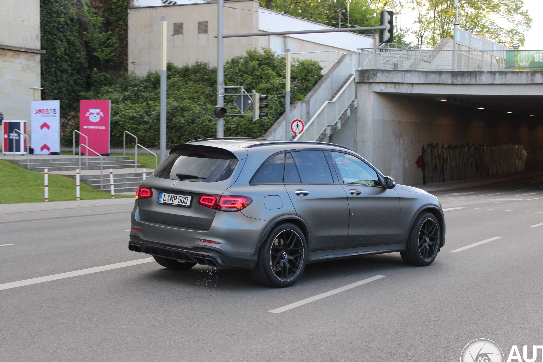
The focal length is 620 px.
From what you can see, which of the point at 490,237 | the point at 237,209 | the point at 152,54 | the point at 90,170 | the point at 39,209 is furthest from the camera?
the point at 152,54

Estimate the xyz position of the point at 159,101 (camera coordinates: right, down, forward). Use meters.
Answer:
(-6.22, -4.37, 34.09)

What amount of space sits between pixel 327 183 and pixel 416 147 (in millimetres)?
30100

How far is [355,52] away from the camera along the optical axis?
42.1 metres

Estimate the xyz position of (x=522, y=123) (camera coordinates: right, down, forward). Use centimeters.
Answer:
(2245, -515, 5534)

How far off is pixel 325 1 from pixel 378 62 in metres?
37.5

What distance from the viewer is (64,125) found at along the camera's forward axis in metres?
35.8

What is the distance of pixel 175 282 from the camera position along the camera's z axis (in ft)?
24.3

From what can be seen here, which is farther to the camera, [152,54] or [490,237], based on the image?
[152,54]

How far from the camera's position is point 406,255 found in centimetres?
878

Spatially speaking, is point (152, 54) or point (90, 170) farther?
point (152, 54)

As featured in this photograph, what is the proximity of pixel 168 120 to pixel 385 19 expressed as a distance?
15.4 m

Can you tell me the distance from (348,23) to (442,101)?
2867 centimetres

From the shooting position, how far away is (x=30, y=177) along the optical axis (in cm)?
2101

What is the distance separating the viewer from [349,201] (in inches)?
310

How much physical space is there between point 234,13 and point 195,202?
30265mm

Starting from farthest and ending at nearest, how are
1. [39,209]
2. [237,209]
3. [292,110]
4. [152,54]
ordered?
[152,54]
[292,110]
[39,209]
[237,209]

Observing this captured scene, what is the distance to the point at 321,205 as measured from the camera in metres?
7.53

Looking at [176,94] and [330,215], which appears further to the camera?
[176,94]

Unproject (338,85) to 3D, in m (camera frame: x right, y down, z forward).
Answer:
(3.84, -5.45, 35.40)

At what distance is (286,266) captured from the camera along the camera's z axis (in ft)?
23.6

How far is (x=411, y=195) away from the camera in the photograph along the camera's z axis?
8.77 m

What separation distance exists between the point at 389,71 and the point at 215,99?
31.3 feet
